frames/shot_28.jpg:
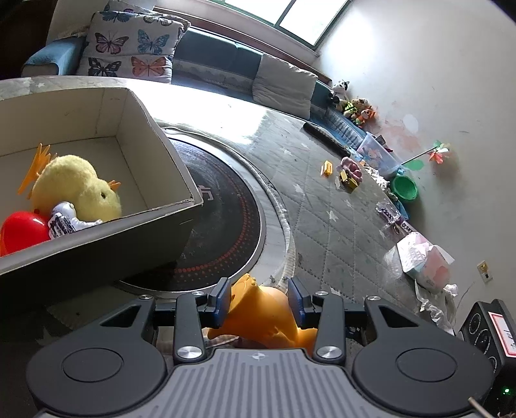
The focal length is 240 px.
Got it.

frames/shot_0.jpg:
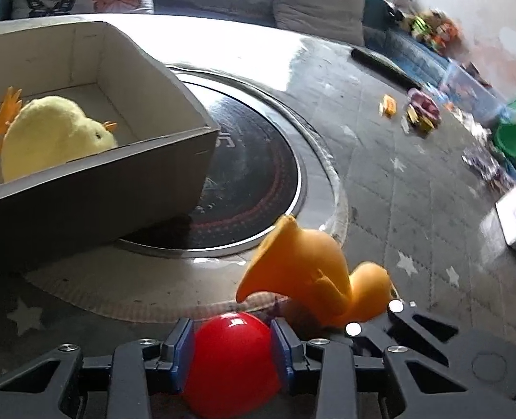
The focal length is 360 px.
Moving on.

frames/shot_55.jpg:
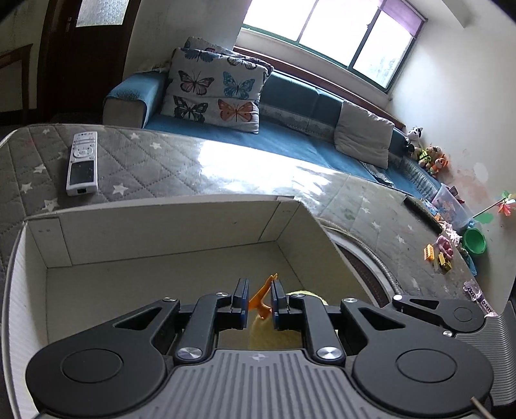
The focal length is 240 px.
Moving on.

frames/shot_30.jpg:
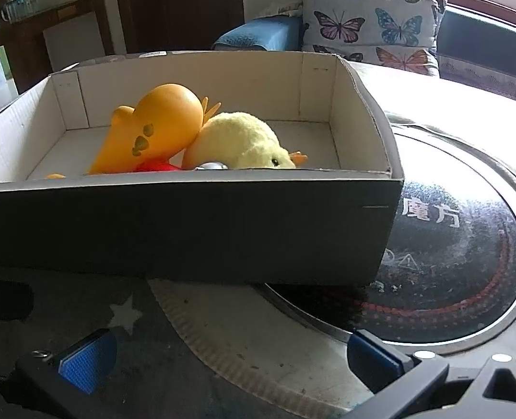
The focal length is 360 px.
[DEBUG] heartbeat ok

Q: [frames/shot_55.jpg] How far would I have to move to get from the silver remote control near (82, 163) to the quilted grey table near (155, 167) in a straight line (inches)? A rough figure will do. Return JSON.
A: {"estimate_in": 4}
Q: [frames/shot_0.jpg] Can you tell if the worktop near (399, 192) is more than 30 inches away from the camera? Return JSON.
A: {"estimate": false}
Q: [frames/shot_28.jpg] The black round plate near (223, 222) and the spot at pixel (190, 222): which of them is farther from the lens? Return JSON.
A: {"estimate": "black round plate near (223, 222)"}
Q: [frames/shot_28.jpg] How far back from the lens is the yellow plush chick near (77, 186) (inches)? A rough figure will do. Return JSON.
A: {"estimate_in": 5}
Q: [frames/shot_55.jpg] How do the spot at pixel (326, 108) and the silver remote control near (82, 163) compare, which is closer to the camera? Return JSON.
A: {"estimate": "silver remote control near (82, 163)"}
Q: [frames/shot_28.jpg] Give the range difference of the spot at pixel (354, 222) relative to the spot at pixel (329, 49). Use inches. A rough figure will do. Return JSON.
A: {"estimate_in": -72}
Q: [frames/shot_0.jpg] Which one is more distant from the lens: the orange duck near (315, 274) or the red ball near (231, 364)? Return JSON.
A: {"estimate": "orange duck"}
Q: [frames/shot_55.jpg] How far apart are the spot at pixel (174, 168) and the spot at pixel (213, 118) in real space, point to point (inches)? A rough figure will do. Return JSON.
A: {"estimate_in": 43}
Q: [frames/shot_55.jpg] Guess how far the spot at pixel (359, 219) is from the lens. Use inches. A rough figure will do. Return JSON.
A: {"estimate_in": 17}
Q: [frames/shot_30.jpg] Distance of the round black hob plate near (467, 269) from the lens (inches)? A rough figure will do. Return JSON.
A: {"estimate_in": 8}
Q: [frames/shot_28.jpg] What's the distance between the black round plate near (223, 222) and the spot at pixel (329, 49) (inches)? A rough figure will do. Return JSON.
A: {"estimate_in": 119}
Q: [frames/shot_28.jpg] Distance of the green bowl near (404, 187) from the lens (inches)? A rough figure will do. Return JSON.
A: {"estimate_in": 67}
